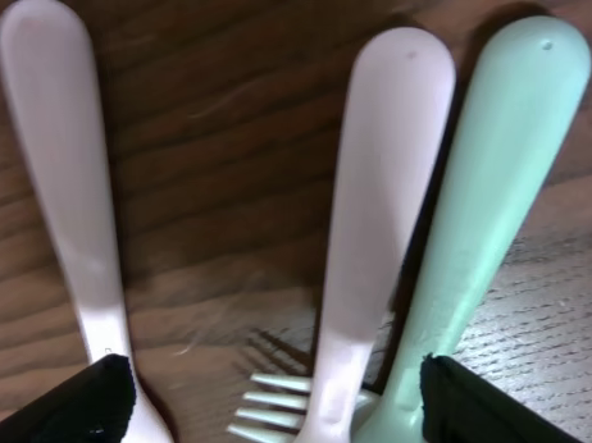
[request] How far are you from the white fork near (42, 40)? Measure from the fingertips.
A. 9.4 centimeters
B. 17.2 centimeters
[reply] A. 9.4 centimeters
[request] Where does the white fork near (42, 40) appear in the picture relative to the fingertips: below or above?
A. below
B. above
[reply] B. above
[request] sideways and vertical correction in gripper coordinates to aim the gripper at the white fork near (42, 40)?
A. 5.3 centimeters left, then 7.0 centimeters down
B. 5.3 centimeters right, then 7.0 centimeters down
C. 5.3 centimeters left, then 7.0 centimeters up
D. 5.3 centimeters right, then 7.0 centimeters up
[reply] C. 5.3 centimeters left, then 7.0 centimeters up
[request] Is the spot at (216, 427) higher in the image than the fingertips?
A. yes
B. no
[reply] B. no
